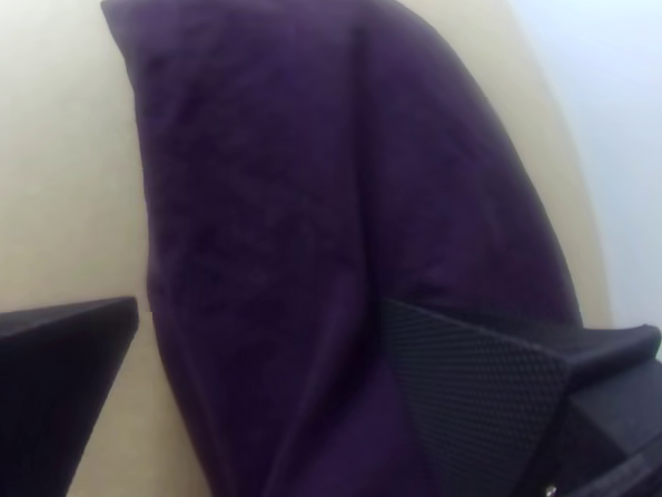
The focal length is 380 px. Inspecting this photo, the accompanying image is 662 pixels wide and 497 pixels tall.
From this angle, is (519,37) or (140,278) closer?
(140,278)

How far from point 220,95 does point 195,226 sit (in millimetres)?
38

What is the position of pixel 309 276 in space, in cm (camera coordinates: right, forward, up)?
(-0.6, 10.2, -0.8)

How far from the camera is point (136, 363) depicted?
121mm

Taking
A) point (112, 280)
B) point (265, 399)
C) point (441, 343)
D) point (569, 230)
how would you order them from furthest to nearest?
1. point (569, 230)
2. point (112, 280)
3. point (265, 399)
4. point (441, 343)

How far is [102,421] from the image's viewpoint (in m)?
0.111

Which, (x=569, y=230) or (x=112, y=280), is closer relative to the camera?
(x=112, y=280)

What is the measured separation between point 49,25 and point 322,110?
13.5 centimetres

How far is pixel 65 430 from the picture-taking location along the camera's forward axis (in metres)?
0.060

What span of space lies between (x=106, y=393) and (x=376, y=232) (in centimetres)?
8.7

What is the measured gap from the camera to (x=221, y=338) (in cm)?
9.8

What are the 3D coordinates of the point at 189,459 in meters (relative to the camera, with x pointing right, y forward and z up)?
(-0.050, 0.124, -0.083)

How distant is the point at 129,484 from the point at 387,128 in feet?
0.513

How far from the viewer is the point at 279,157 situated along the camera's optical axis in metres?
0.102

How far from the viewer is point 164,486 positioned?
11.7 centimetres

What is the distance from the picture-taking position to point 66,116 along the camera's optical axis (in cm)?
11.7

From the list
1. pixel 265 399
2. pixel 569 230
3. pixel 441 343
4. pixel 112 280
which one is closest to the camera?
pixel 441 343

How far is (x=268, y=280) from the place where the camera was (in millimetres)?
100

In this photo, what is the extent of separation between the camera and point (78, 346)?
0.069 m

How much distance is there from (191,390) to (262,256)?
0.044 m

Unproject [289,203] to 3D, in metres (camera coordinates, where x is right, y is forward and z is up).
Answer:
(-0.011, 0.102, 0.012)

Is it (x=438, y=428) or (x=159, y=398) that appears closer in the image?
(x=438, y=428)

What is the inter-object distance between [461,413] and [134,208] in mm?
125
